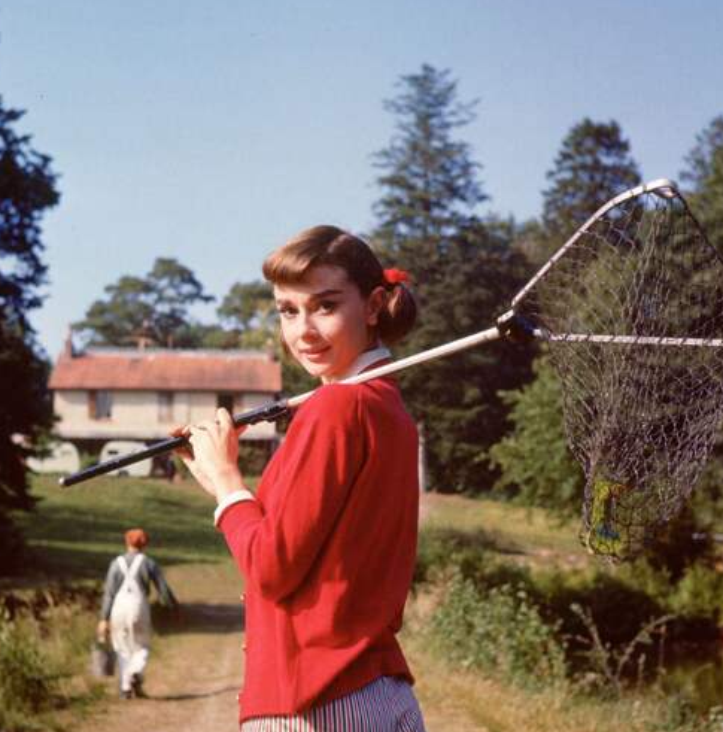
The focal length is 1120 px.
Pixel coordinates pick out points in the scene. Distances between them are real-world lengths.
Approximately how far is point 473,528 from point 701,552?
6500 millimetres

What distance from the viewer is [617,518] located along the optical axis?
2889mm

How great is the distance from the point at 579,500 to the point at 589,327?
68.7 feet

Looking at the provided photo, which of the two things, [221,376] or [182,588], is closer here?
[182,588]

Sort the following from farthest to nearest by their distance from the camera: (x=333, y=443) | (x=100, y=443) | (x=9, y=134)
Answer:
(x=100, y=443), (x=9, y=134), (x=333, y=443)

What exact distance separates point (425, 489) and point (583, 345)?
132 feet

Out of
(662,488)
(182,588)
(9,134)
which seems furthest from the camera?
(182,588)

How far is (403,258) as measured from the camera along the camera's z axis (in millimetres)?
45582

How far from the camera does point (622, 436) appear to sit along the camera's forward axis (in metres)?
2.92

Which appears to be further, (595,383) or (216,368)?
(216,368)

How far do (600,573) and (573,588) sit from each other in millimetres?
1200

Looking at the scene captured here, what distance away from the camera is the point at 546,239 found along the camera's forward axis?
51.9 metres

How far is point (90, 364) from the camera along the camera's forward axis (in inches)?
2273

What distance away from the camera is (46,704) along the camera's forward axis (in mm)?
9797

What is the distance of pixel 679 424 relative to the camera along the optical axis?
3215mm

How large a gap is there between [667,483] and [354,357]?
36.9 inches

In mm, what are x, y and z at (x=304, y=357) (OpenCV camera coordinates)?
(-135, -21, 2687)

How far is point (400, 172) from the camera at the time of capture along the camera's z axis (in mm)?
47130

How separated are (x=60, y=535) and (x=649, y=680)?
2075 cm

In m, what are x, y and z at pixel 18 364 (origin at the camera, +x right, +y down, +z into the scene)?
(-6.18, -0.03, 20.30)

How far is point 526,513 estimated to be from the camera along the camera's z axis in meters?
25.6

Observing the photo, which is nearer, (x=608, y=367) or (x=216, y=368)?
(x=608, y=367)

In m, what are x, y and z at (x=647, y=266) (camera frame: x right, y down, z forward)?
(0.78, -0.27, 3.06)
